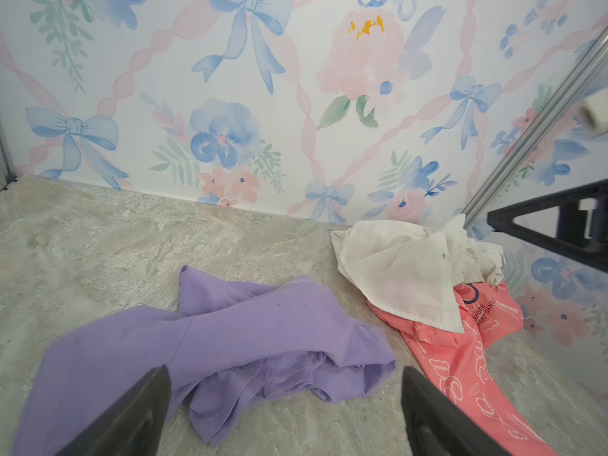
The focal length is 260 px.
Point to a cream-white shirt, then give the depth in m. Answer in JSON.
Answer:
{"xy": [398, 268], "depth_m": 0.479}

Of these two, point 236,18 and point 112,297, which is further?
point 236,18

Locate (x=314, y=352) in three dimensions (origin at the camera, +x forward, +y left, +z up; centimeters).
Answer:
(31.2, -1.1, -14.3)

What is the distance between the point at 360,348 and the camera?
1.196ft

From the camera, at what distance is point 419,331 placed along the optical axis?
0.447 m

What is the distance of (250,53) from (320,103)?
0.169 metres

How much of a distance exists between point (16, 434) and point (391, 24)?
76.4cm

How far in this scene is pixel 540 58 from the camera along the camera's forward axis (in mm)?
661

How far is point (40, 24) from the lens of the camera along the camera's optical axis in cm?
36.7

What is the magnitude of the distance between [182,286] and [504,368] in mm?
616

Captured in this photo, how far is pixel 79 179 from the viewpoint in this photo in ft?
1.637

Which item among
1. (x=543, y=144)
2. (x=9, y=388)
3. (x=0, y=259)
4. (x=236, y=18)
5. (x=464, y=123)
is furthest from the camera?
(x=543, y=144)

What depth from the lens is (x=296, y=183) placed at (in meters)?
0.659

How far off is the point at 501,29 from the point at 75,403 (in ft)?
3.052

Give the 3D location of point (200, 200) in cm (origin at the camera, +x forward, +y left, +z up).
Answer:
(60.2, 25.3, 6.2)

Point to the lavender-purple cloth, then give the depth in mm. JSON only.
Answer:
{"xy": [240, 335], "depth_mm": 276}

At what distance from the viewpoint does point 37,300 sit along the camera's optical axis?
0.963 ft

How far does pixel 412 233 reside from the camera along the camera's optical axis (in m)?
0.550

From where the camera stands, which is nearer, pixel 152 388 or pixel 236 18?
pixel 152 388
